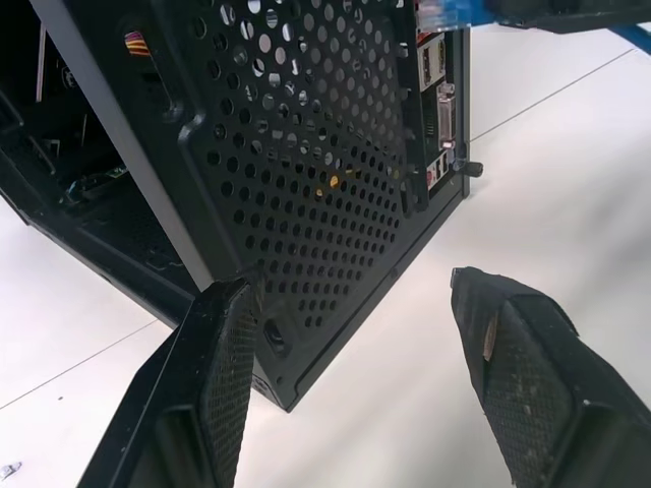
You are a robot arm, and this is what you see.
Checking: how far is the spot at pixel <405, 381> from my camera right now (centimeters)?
Close to 17.6 cm.

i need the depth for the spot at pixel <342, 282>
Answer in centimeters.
The camera is 18.1 cm from the spot at pixel <342, 282>.

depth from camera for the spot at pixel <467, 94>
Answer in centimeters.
That's 22.5 cm.

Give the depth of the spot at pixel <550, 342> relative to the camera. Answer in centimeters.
I'd estimate 6.4 cm.

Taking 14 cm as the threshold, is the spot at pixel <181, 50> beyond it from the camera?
nope

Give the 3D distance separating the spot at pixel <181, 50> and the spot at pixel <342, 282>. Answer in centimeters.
They're about 11.3 cm apart.

